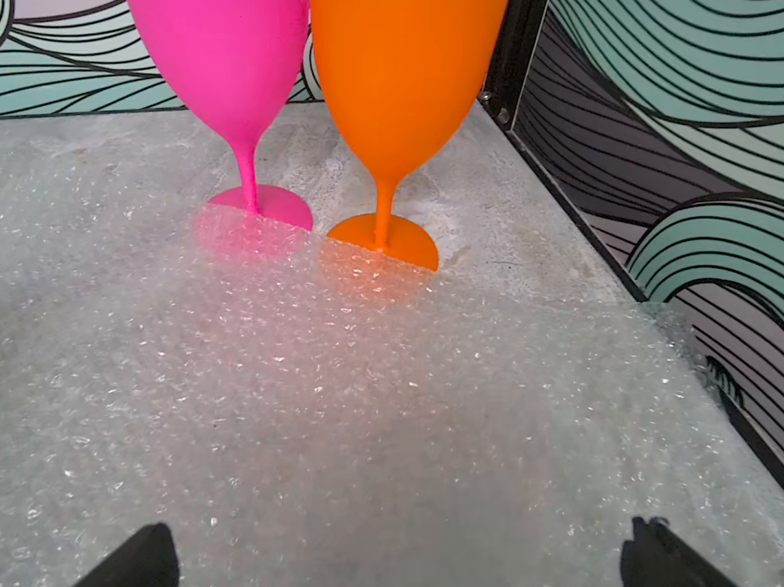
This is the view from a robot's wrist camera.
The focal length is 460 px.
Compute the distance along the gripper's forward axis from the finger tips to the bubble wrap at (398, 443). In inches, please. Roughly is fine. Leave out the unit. 4
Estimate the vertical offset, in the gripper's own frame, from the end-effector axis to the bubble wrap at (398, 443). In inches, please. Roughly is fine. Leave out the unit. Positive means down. 3
